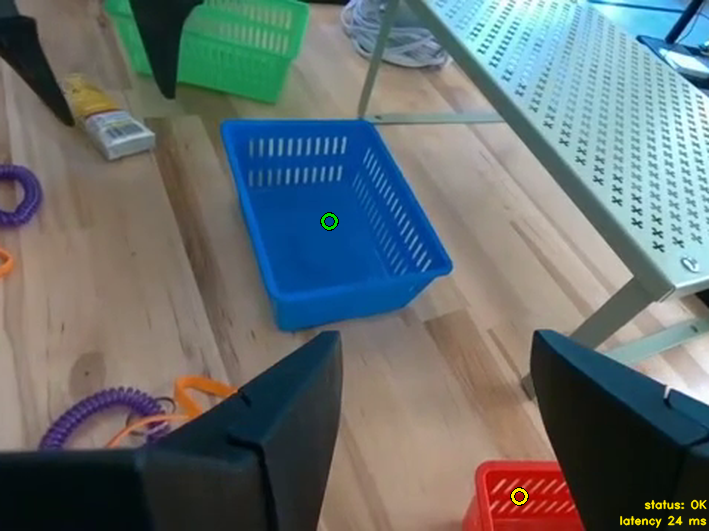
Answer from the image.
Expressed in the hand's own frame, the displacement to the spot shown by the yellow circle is 1.9 in to the right, 5.5 in down and 3.6 in forward.
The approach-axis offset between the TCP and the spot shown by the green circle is 10.3 in.
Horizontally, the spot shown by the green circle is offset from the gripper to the left.
